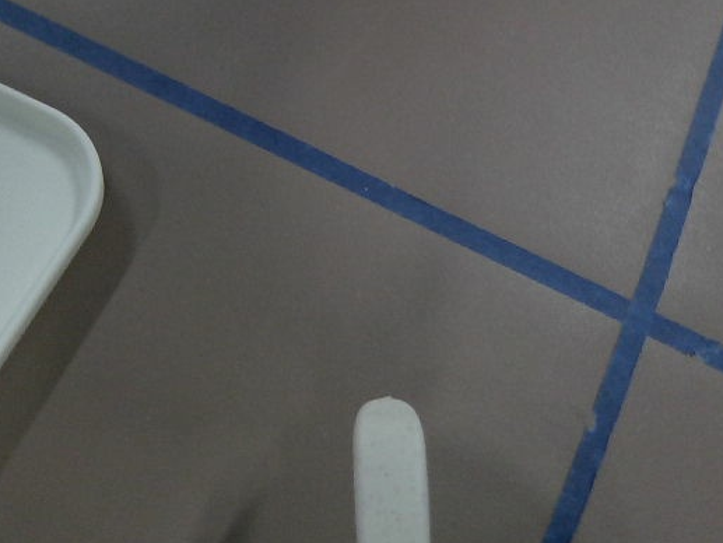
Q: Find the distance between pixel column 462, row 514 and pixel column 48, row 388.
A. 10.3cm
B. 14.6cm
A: B
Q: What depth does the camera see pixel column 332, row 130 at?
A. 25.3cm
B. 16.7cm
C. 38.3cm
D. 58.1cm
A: A
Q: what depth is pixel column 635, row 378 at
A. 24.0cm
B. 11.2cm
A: A
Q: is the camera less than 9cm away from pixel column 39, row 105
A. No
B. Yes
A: A
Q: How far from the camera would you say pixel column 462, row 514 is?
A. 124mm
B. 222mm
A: B
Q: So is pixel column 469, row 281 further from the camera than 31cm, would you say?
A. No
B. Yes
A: A
